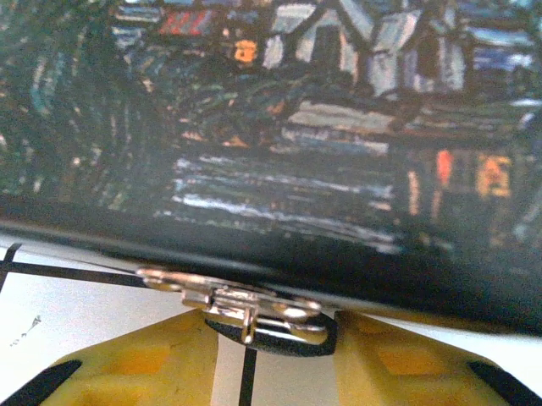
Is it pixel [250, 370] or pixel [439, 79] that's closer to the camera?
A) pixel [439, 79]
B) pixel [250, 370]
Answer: A)
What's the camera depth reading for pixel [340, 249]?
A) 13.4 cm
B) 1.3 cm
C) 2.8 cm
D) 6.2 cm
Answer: D)
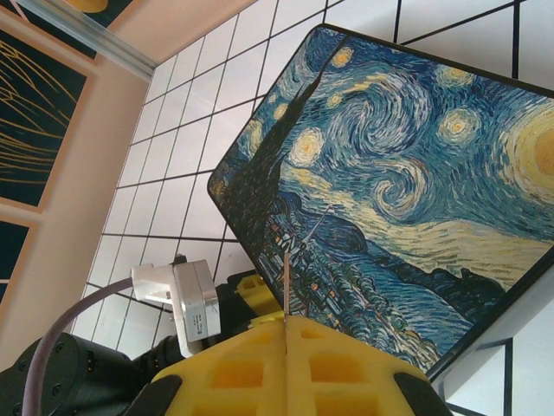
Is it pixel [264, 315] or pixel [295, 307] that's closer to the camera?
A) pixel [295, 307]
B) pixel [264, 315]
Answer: A)
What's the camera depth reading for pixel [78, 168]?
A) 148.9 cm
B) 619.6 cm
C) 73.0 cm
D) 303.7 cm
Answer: C)
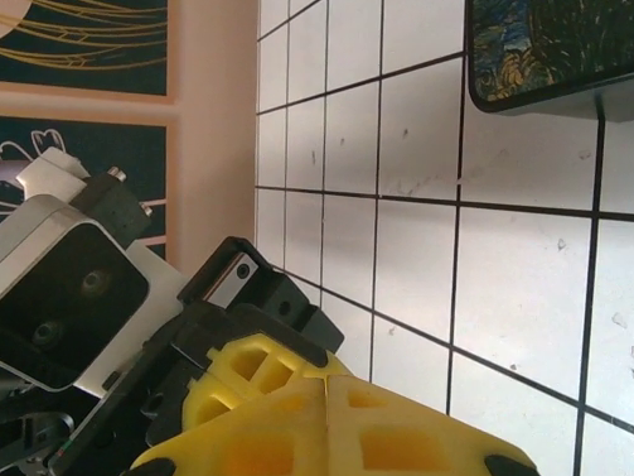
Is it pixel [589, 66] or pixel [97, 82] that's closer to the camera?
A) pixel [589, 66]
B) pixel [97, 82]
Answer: A)
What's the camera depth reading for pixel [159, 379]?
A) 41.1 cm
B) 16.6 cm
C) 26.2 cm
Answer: B)
